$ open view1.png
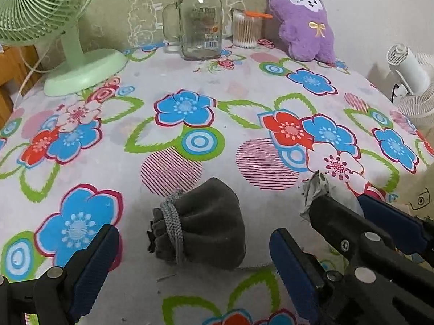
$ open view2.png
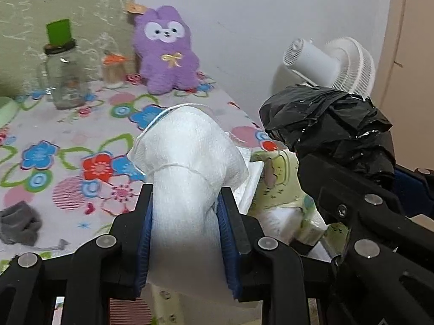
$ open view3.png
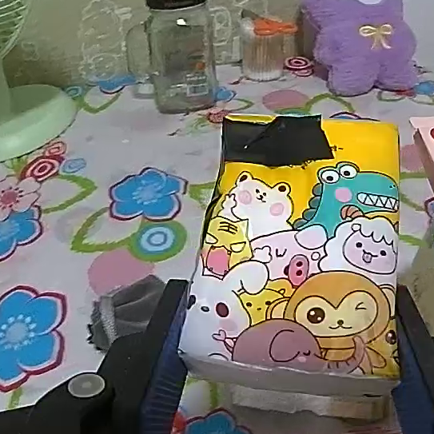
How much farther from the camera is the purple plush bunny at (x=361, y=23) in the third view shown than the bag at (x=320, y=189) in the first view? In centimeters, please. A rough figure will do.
48 cm

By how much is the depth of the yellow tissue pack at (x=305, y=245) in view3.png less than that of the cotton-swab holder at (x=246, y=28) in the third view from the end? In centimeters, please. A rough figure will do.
27 cm

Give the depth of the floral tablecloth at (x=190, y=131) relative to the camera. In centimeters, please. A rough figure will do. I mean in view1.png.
23 cm

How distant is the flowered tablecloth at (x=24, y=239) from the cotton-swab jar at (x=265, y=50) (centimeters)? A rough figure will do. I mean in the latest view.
38 cm

